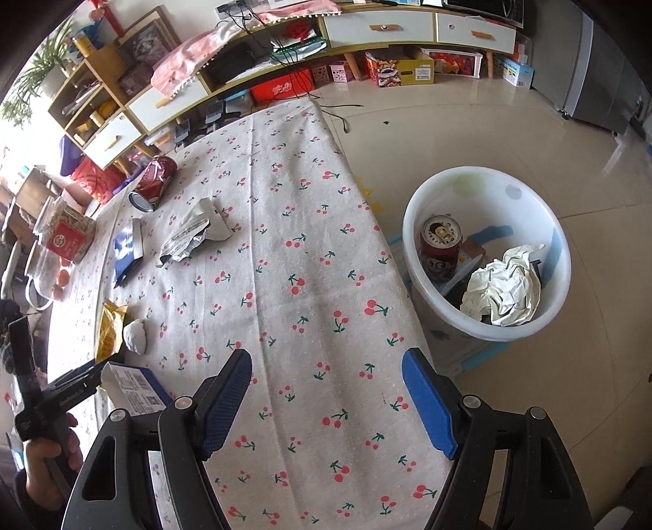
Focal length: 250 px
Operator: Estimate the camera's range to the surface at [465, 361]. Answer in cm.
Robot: Roughly 32.4 centimetres.
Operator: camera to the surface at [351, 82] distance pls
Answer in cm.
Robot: Roughly 88.4 centimetres.
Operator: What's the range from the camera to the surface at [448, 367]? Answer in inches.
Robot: Roughly 12.9 inches.
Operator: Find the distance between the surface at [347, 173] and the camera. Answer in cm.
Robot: Roughly 24.8 centimetres.
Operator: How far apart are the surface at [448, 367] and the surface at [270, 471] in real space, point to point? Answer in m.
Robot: Roughly 0.284 metres.
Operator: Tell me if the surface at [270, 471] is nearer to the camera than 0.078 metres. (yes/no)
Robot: No.
